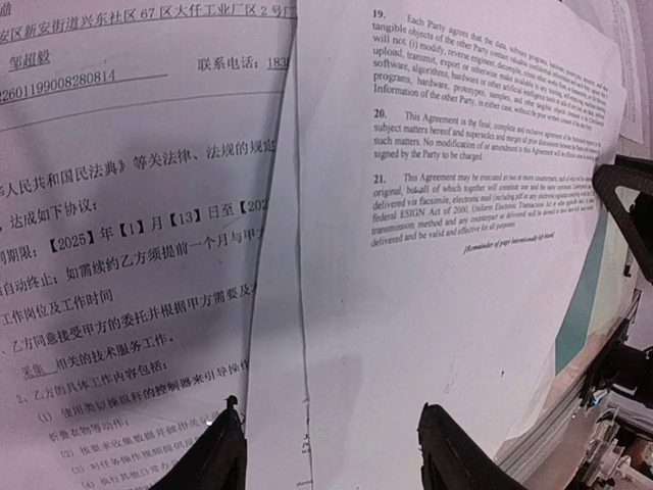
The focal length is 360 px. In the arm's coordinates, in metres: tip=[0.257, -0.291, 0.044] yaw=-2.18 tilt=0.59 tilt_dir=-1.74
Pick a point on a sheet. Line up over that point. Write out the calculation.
Sheet: at (456, 128)
Spot straight below the gripper: (280, 370)
Offset right in the image ≈ 0.068 m
Offset up in the image ≈ 0.085 m
Image right, in the arm's axes = (cos(yaw), sin(yaw)) = (cos(-2.18), sin(-2.18)) = (-0.572, -0.820)
Image up, in the arm's axes = (-sin(yaw), cos(yaw)) = (0.820, -0.572)
Move = offset right × image right + offset up × image up = 0.068 × (-0.572, -0.820) + 0.085 × (0.820, -0.572) = (0.031, -0.104) m
New position = tip + move = (0.257, -0.291) + (0.031, -0.104) = (0.288, -0.395) m
Distance to move = √(0.031² + (-0.104)²) = 0.109 m
Lined up to begin with (within 0.02 m)? 0.109 ≥ 0.02, so no
